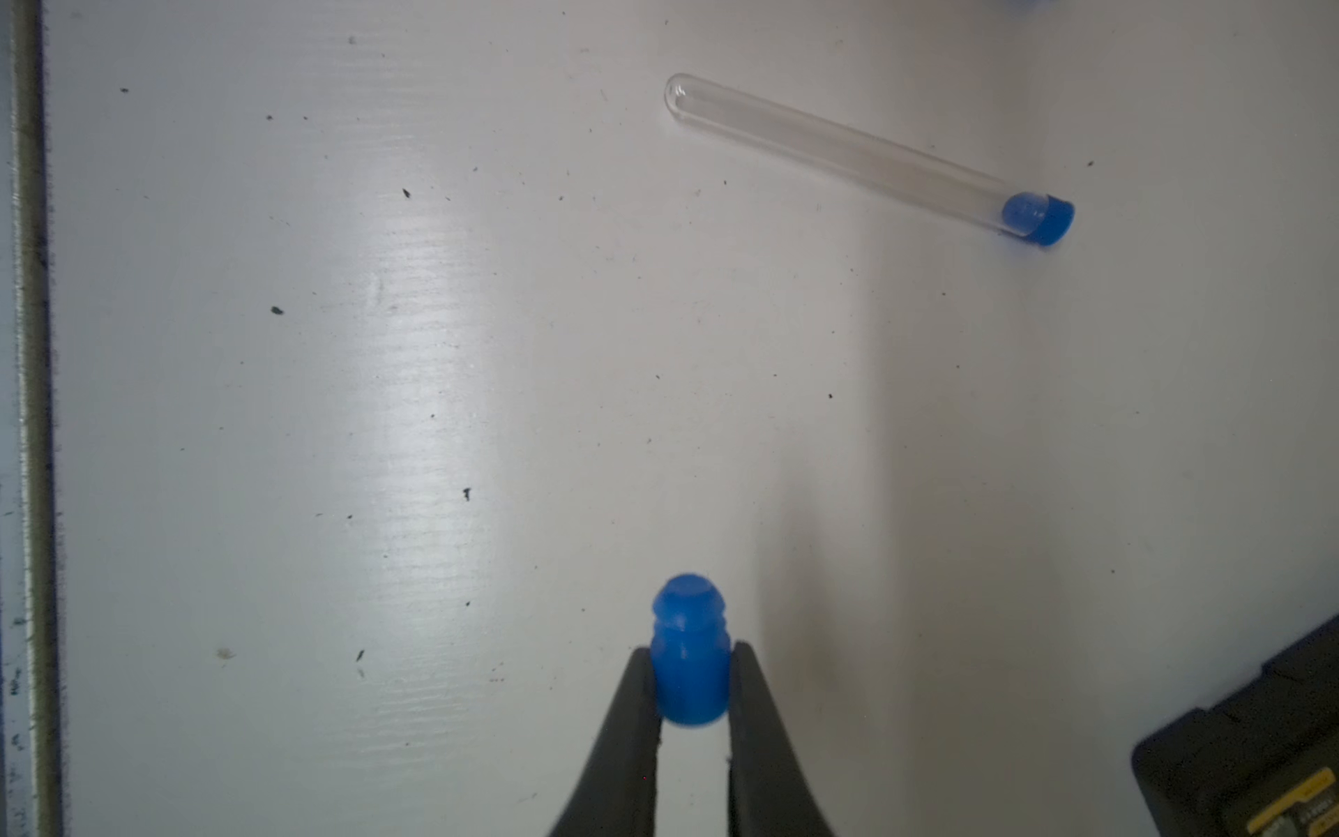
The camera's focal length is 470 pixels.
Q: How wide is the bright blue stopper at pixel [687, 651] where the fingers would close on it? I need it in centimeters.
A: Approximately 1.5 cm.
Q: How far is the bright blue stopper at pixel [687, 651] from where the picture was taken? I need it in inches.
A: I'd say 3.4 in.
